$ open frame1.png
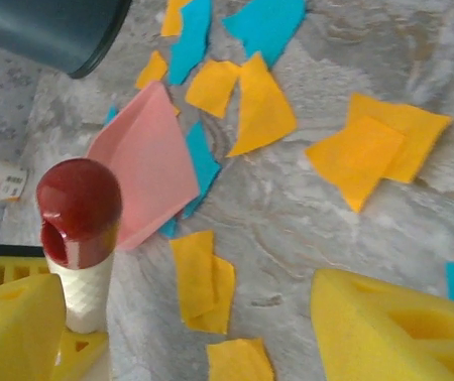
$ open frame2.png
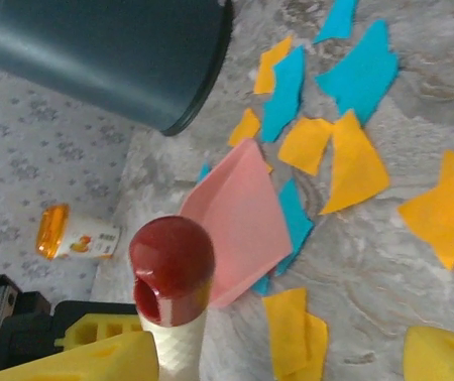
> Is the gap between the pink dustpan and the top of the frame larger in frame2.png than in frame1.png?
yes
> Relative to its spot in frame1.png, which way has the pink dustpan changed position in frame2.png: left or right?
right
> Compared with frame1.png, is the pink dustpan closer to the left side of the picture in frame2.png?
no
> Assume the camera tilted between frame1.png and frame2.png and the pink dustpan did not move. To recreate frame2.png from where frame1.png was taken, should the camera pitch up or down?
up
